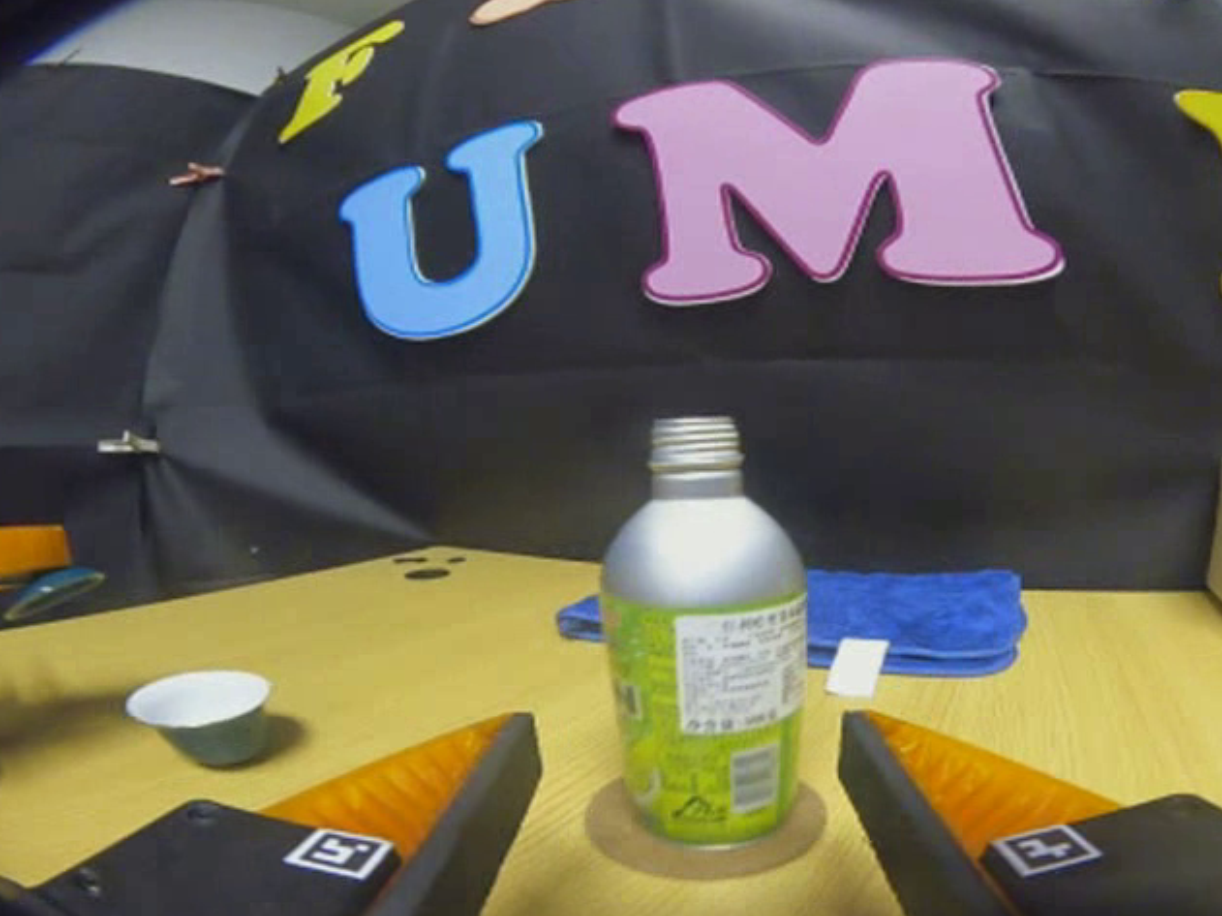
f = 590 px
Does the bottle measure less than 1 inch in width?
[1] Yes [2] No
-> 2
Which side of the image would the blue cloth at (946, 616) move toward on its way to the round coaster at (688, 864), the left or the right?
[1] right [2] left
-> 2
Thinking about the blue cloth at (946, 616), would the round coaster at (688, 864) need to go farther away from the camera or closer to the camera to end up in the same spot?
[1] farther [2] closer
-> 1
Which vertical direction in the frame gets the round coaster at (688, 864) over to the blue cloth at (946, 616)?
[1] up [2] down
-> 1
If the robot picked up the blue cloth at (946, 616), which horizontal direction would it need to carry it to reach the bottle?
[1] left [2] right
-> 1
To place the bottle at the round coaster at (688, 864), would a person move it down or up in the picture?
[1] down [2] up
-> 1
To get to the bottle, which way along the depth axis does the blue cloth at (946, 616) move, closer to the camera or farther from it?
[1] farther [2] closer
-> 2
